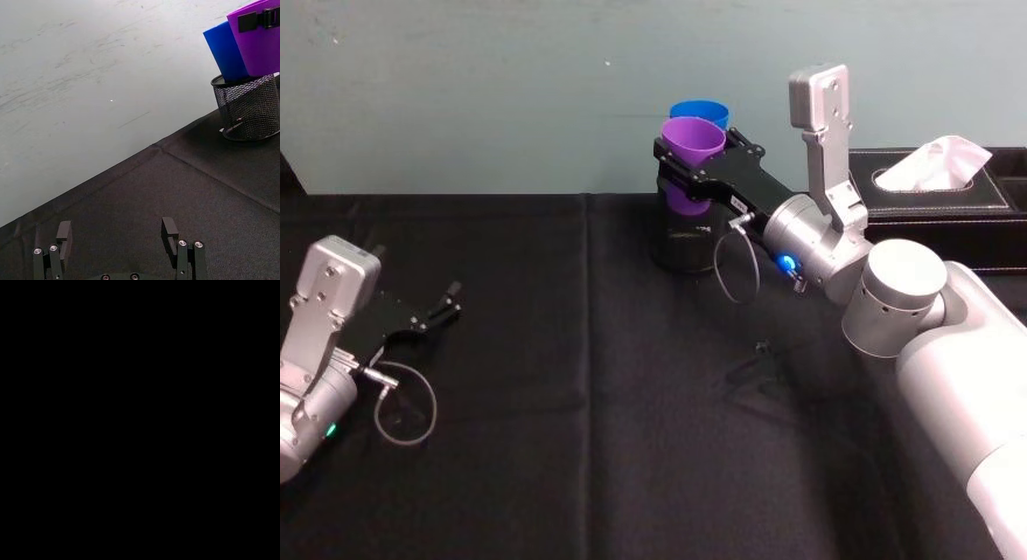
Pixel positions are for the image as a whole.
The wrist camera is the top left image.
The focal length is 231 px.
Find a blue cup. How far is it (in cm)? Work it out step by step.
Position in the image: (223, 49)
Endpoints: (215, 26), (235, 80)
Size in pixels = √((235 − 215)² + (80 − 26)²) = 58 px
Real size ≈ 8.2 cm
Distance = focal length × real size ÷ size in pixels = 231 × 8.2 ÷ 58 = 32.7 cm
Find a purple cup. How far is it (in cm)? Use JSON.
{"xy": [264, 44], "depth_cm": 28.2}
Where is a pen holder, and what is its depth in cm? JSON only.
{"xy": [247, 107], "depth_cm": 32.9}
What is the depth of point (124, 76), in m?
0.691
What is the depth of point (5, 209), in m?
0.708
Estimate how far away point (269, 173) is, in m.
0.293
